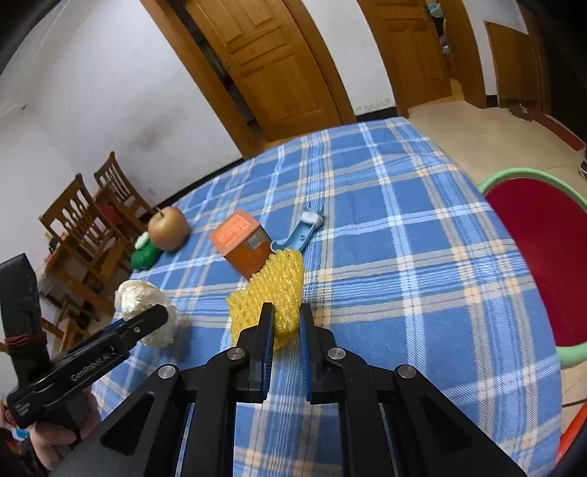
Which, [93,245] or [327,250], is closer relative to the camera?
[327,250]

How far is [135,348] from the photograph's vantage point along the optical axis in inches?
8.97

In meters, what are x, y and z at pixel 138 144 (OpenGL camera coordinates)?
(-1.402, 1.003, -1.606)

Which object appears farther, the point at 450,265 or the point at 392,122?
the point at 392,122

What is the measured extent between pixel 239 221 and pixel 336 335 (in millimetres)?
135

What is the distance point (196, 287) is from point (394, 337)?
21.6cm

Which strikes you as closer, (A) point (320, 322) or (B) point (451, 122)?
(A) point (320, 322)

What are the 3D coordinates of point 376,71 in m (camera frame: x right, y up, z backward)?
(0.638, 1.305, -1.171)

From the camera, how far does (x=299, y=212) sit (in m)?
0.26

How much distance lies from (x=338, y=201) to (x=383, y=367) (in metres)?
0.17

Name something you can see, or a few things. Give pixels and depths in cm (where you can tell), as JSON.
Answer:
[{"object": "yellow foam net", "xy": [272, 290]}, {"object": "light blue plastic scoop", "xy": [303, 231], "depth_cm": 22.7}]

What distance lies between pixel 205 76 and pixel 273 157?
5.146 ft

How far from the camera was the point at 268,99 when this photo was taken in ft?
5.62

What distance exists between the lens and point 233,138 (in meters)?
1.68

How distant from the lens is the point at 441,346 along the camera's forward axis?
111mm

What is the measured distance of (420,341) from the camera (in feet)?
0.40

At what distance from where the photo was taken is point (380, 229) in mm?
192

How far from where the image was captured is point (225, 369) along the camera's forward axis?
0.07 m
